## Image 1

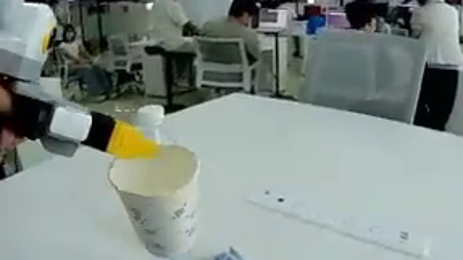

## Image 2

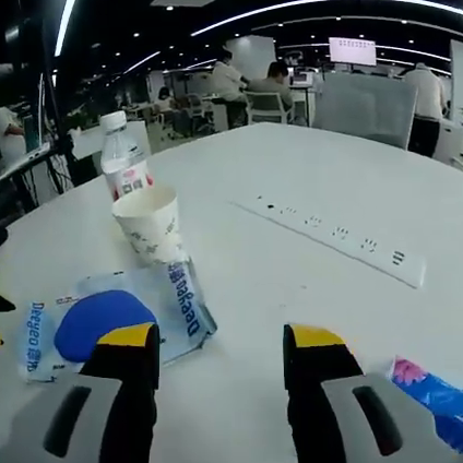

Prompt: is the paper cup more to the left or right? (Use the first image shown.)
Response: left

